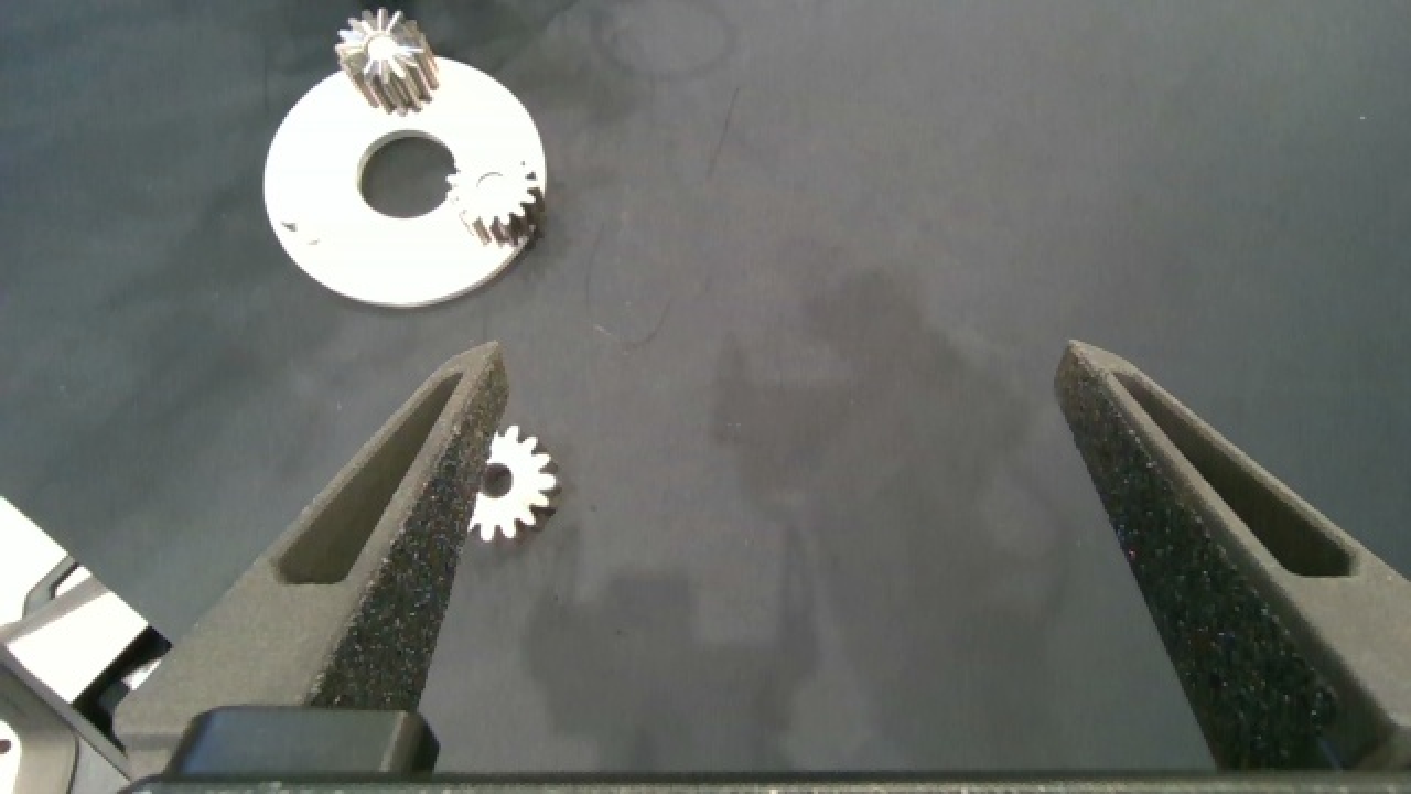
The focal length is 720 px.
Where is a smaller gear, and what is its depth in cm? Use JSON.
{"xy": [497, 197], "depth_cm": 33.8}
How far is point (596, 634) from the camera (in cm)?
32.8
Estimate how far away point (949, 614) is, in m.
0.343
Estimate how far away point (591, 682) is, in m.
0.324
